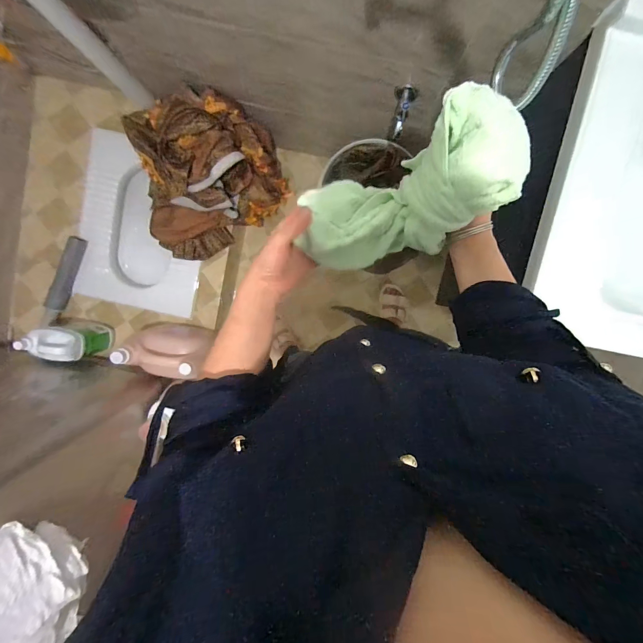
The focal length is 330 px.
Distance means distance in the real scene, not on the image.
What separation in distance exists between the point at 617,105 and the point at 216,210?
915mm

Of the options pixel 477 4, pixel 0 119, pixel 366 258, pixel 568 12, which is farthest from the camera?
pixel 0 119

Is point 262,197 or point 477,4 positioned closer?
point 477,4

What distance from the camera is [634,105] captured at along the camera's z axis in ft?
1.602

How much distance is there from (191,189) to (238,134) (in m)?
0.207

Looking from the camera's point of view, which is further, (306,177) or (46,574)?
(306,177)

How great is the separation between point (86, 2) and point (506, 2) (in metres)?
0.800

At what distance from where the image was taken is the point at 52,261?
3.641ft

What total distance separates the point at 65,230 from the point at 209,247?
1.653ft

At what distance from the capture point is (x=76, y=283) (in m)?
1.099

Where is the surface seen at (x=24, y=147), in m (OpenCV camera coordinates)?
(-0.930, -0.545, 1.035)

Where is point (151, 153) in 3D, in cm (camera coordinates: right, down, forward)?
(-47.1, -46.6, 91.6)

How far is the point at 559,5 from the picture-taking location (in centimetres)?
28.4

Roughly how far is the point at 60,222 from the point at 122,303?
32.8 cm

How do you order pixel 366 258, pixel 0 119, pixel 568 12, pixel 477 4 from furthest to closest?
pixel 0 119, pixel 477 4, pixel 366 258, pixel 568 12

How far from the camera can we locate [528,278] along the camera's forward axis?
1.786ft

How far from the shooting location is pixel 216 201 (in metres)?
0.963

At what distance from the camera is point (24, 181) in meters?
1.063

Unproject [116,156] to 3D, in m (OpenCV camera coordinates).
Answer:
(-0.660, -0.531, 1.062)

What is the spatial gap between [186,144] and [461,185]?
2.642ft

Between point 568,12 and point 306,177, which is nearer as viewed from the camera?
point 568,12

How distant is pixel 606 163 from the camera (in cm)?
50.1

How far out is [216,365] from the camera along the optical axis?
37.0 cm
